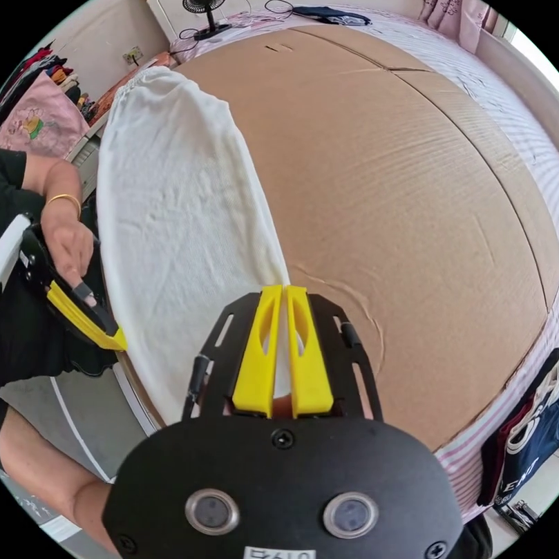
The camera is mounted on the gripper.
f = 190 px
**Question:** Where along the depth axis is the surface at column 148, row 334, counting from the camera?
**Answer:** 0.303m

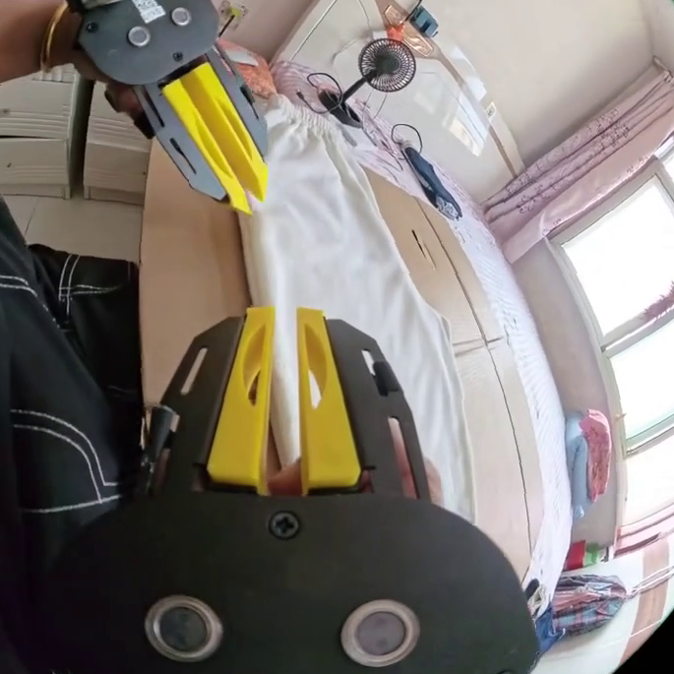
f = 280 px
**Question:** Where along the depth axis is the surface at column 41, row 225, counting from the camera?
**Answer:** 0.634m

